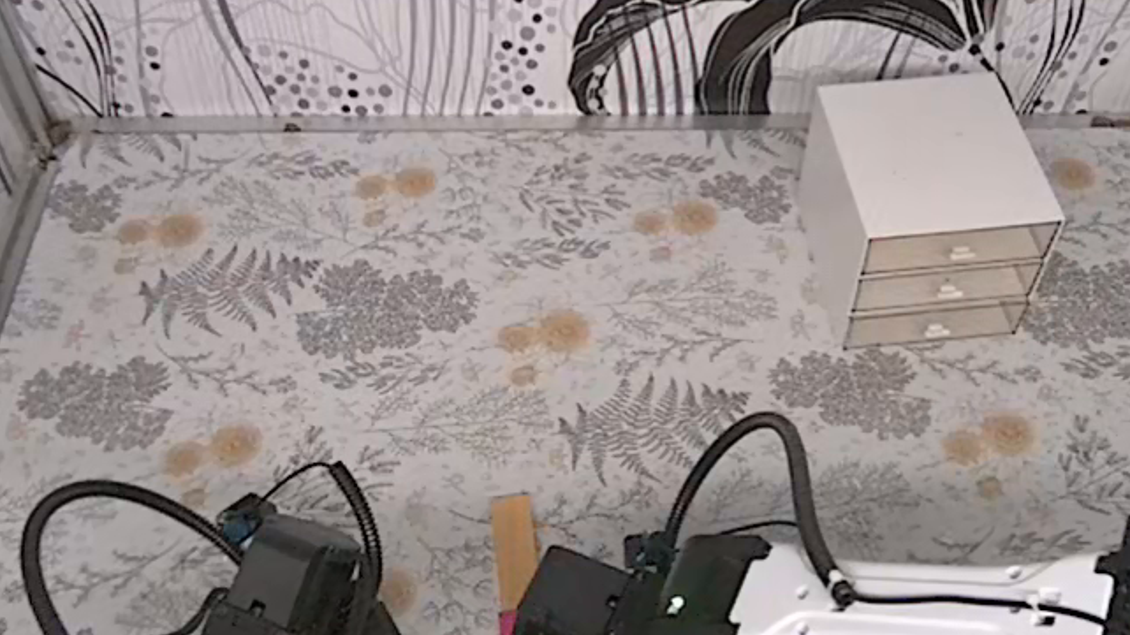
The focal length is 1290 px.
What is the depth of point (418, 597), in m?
0.939
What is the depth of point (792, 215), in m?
1.169
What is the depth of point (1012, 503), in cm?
98.4
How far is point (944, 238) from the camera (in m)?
1.011
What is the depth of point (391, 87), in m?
1.247
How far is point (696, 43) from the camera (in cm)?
121.7
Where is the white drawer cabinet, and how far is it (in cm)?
(931, 208), 98.1 cm
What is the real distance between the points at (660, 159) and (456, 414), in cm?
33.5
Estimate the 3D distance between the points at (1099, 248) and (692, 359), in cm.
38.4
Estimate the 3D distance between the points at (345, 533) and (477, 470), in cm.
28.9
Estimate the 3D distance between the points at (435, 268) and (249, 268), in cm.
16.5
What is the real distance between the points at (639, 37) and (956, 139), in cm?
32.2
